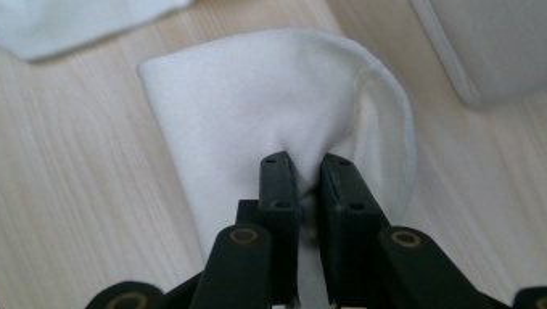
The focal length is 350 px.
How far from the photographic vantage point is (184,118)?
107mm

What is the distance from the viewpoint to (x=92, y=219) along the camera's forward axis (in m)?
0.17

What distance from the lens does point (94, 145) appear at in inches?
6.67

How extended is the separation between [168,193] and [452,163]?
140 millimetres

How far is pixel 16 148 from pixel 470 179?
0.733 feet

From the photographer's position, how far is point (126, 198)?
0.552 ft

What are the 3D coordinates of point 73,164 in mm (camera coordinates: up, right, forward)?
(-5, -98, 169)

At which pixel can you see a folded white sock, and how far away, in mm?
(275,113), 105 mm

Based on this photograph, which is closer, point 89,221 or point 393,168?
point 393,168

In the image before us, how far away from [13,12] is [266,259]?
0.630ft

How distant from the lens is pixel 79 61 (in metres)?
0.17

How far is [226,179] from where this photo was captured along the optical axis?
11.1 centimetres

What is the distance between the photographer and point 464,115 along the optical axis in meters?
0.17

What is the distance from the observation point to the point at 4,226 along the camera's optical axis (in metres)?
0.17

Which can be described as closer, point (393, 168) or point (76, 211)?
point (393, 168)

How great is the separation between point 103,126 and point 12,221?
6.4 cm

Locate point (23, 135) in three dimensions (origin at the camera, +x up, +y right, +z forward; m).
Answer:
(0.009, -0.123, 0.169)

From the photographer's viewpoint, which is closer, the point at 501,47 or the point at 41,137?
the point at 501,47
